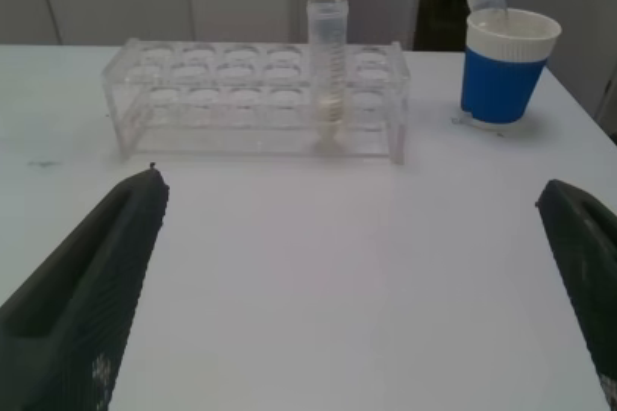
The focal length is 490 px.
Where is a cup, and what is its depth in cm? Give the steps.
Position in the image: (513, 34)
Opposite edges: (506, 125), (515, 10)
Apparent size = sqrt((515 - 506)**2 + (125 - 10)**2) = 115 px
Actual size ~ 10.1 cm
Distance from the camera = focal length * actual size / apparent size = 490 * 10.1 / 115 = 43.0 cm
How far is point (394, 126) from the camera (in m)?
0.41
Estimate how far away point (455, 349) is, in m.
0.27
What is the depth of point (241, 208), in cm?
36.6
